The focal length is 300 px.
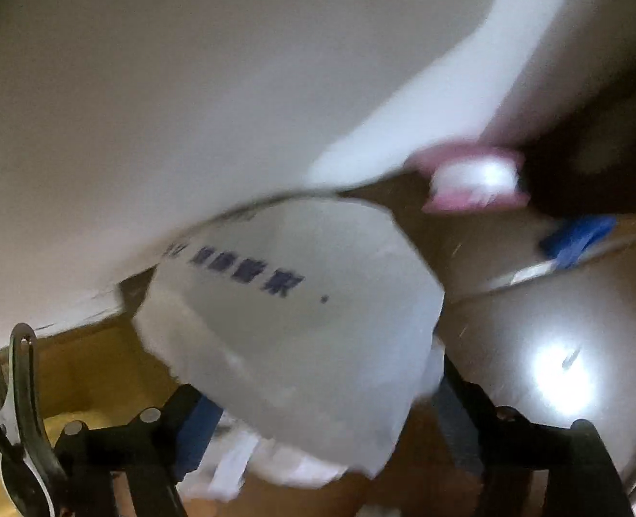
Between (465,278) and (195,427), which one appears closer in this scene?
(195,427)

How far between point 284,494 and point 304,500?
0.050 feet

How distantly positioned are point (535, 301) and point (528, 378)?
4.0 cm

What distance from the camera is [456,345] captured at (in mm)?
122

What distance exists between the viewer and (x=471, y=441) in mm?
61

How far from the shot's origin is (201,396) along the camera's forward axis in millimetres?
77

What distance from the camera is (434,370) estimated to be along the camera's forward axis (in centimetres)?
8.3

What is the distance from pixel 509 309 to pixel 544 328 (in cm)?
2.3

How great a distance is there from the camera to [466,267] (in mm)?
121

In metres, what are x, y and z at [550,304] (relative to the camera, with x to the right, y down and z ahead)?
(0.110, 0.021, 0.109)

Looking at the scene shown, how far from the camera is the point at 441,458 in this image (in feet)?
0.423

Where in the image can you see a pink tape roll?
(475, 178)

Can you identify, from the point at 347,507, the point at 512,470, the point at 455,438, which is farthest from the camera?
the point at 347,507

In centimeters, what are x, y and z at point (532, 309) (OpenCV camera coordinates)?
(10.0, 2.3, 11.2)

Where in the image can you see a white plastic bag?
(292, 318)

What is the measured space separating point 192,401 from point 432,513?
17.4 centimetres

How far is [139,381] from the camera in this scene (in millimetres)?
193

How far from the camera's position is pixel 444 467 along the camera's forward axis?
0.423 ft

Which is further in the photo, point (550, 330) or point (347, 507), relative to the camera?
point (347, 507)
